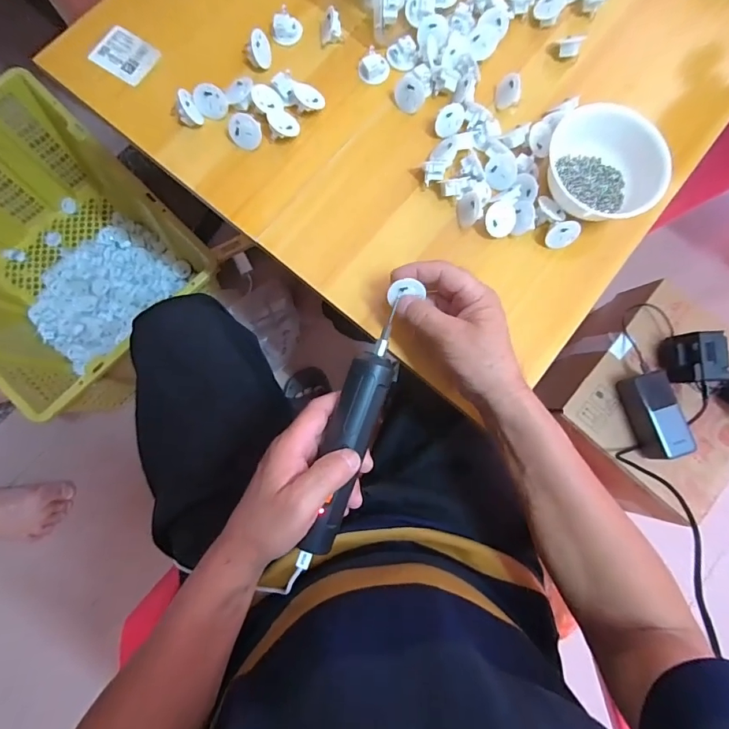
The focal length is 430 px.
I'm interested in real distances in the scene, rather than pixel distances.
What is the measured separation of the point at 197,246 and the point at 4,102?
421 millimetres

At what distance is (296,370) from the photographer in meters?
0.890

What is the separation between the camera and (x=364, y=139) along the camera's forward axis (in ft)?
1.496

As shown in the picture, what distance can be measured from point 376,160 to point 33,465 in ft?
2.694

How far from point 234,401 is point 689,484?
70.0 cm

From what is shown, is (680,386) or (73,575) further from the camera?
(73,575)

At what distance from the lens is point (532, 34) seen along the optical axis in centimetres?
48.1

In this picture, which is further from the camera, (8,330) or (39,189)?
(39,189)

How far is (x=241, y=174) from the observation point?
1.426 feet

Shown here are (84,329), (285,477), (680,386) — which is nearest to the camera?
(285,477)

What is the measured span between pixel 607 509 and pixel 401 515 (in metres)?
0.187

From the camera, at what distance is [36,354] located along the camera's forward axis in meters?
0.760

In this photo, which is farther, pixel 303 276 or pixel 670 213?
pixel 670 213

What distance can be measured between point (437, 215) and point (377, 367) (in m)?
0.195

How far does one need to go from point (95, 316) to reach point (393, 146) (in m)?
0.655

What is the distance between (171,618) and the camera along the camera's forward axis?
0.306 metres

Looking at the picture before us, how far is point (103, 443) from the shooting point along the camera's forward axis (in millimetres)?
850

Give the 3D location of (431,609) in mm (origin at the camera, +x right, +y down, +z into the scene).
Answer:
(50, 185, 329)

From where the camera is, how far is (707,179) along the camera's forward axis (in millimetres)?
774

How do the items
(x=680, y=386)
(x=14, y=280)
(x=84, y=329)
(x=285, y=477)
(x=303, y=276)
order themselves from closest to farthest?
(x=285, y=477) → (x=303, y=276) → (x=680, y=386) → (x=84, y=329) → (x=14, y=280)

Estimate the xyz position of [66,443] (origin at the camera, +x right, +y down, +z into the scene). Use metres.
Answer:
(-0.565, 0.149, 0.824)

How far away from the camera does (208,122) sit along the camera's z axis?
0.439 m

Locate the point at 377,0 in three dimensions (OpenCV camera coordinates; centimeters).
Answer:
(1.3, -35.2, 42.1)
